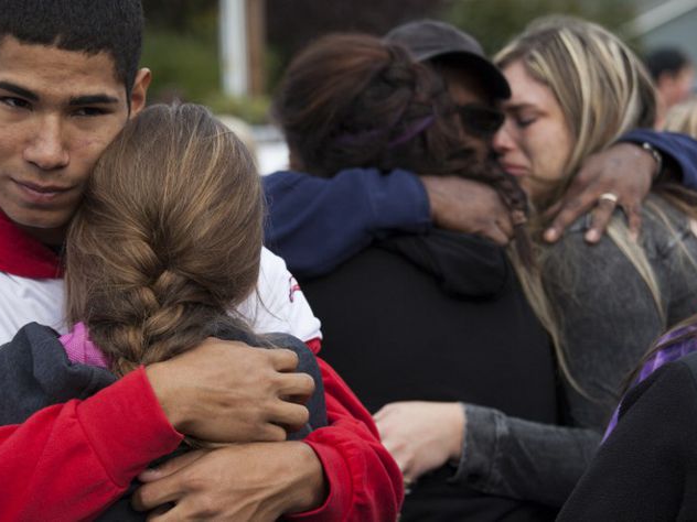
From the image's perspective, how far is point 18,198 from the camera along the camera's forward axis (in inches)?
77.9

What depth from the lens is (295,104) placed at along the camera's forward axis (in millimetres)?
2696

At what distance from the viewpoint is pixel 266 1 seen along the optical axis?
29.1 meters

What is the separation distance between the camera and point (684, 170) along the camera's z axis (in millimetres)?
3026

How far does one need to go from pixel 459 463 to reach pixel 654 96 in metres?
1.40

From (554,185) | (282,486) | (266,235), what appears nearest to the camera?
(282,486)

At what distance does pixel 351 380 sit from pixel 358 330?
0.13 m

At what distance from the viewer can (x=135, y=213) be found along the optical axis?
1.78 m

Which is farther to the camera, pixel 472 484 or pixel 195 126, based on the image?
pixel 472 484

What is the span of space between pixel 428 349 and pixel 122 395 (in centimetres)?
102

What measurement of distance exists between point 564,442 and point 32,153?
4.94 feet

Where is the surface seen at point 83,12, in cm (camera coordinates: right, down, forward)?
(-51, -48, 198)

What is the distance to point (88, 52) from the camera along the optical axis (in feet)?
6.52

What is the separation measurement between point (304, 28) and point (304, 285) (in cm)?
2711

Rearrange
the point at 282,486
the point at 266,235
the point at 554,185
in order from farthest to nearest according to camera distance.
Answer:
1. the point at 554,185
2. the point at 266,235
3. the point at 282,486

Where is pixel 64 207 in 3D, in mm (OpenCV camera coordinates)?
(-553, -104, 2003)

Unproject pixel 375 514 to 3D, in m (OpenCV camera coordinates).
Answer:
(0.05, 0.47, 1.91)

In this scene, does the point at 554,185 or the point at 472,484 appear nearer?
the point at 472,484

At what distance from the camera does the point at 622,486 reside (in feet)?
5.25

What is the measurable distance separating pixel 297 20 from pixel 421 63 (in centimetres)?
2668

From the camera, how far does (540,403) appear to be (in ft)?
8.80

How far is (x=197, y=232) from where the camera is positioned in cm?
177

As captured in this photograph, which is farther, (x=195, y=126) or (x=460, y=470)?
(x=460, y=470)
